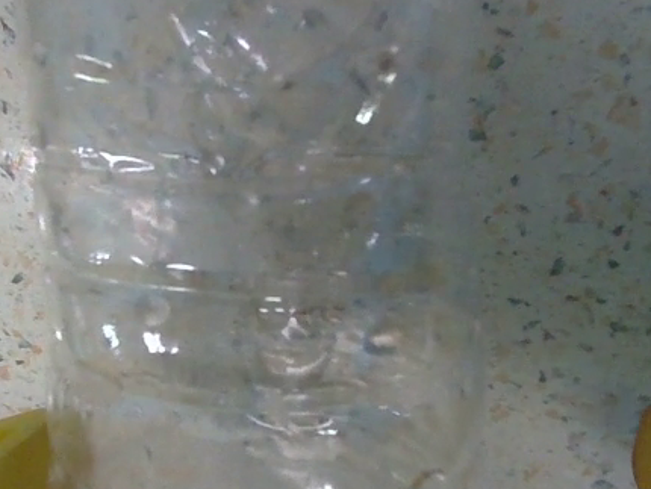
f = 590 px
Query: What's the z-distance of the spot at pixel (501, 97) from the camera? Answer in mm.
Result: That's 91 mm.
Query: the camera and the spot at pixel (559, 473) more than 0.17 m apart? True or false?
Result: False.
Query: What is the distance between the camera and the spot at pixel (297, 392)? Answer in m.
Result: I'd say 0.114 m.
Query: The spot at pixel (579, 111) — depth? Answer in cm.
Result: 9.0 cm from the camera.
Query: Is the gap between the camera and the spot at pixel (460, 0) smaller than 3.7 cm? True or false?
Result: False.
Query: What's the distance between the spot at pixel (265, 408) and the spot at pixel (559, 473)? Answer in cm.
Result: Around 5.6 cm, point to point.
